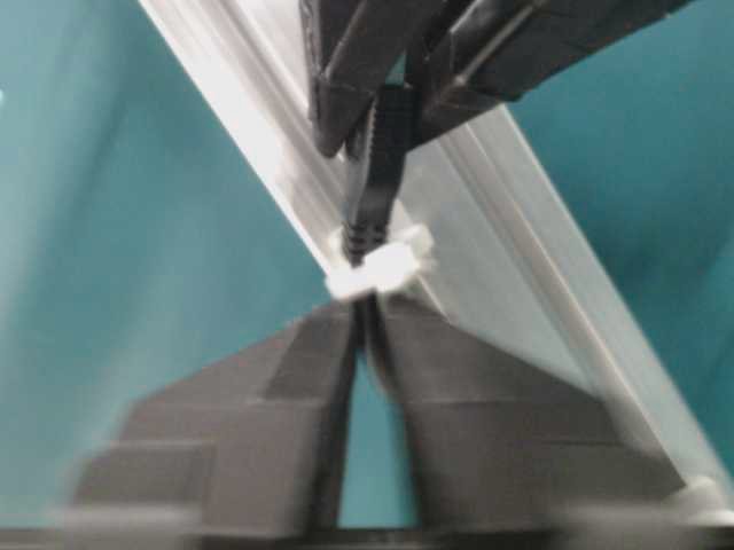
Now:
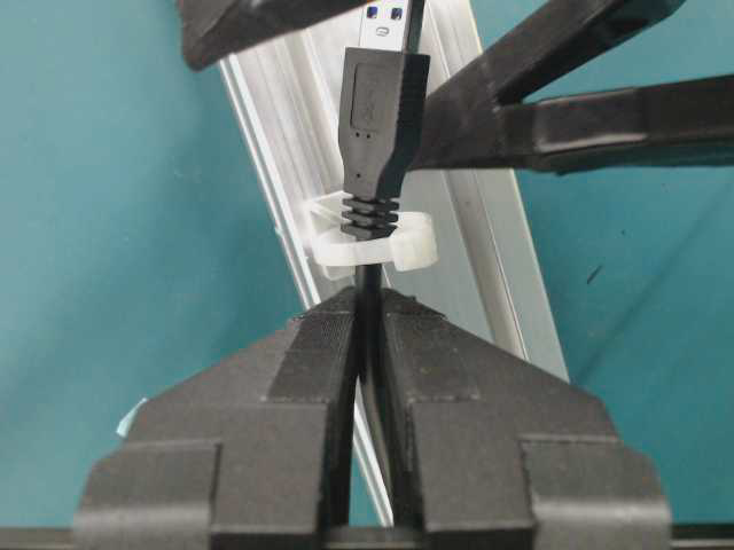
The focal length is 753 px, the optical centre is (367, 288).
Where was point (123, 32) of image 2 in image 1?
out of view
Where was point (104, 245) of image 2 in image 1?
out of view
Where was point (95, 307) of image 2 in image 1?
out of view
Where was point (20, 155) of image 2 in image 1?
out of view
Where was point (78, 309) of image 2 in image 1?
out of view
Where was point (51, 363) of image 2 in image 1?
out of view
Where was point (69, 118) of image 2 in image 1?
out of view
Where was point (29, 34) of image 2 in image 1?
out of view
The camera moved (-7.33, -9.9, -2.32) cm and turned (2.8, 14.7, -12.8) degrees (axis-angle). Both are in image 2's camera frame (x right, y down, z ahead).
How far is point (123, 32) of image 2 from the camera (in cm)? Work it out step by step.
Match in image 1: out of view, so can't triangulate
Estimated depth ≈ 18.5 cm
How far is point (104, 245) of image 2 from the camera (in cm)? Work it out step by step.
Match in image 1: out of view, so can't triangulate
Estimated depth ≈ 19.3 cm
